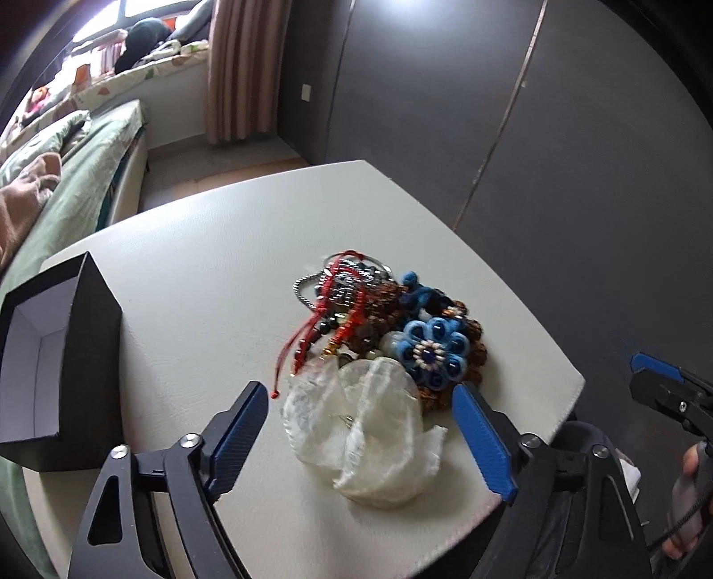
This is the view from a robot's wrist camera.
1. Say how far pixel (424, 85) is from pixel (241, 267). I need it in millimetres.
698 mm
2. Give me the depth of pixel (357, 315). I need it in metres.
0.14 m
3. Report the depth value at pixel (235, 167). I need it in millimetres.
1128 mm
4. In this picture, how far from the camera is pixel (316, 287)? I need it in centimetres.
18 cm
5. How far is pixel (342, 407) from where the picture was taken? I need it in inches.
5 in
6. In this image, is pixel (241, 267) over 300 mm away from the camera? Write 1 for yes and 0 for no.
0
